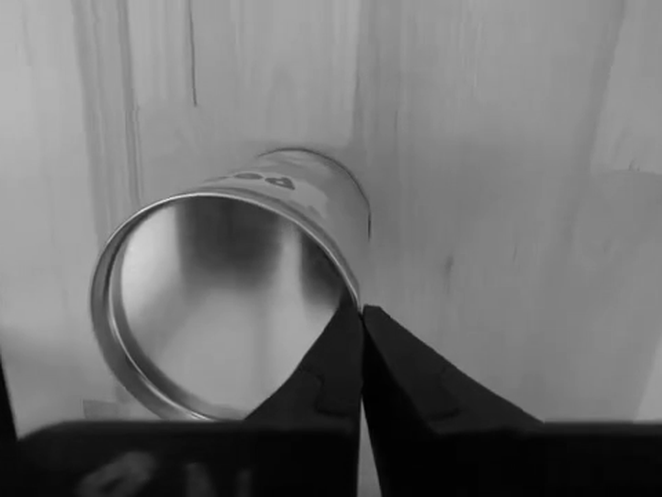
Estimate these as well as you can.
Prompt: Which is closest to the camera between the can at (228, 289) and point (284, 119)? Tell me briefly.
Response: The can at (228, 289) is the nearer one.

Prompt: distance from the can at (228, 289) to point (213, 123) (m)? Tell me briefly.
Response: Around 0.101 m.

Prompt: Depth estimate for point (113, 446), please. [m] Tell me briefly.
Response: Roughly 0.033 m from the viewpoint.

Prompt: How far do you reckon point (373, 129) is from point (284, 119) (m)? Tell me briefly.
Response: approx 0.037 m

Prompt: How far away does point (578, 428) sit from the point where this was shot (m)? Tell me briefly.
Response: I'd say 0.034 m.

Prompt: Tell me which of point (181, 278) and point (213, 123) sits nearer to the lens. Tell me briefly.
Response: Closer: point (181, 278)

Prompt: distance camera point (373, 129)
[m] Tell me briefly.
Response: I'd say 0.182 m.

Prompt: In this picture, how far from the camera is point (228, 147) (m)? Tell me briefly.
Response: Somewhere near 0.190 m.

